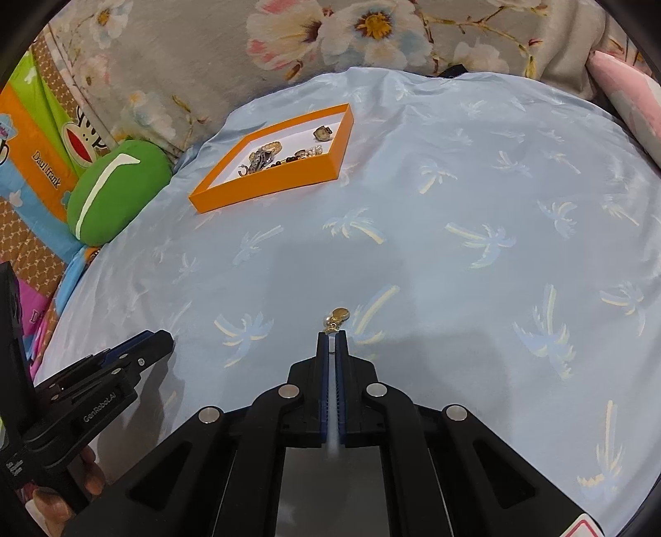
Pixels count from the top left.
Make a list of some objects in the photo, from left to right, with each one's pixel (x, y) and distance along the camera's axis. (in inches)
1. orange box: [222, 186]; 10.8 in
2. gold jewelry piece: [323, 133]; 12.7 in
3. gold jewelry piece: [333, 323]; 5.5 in

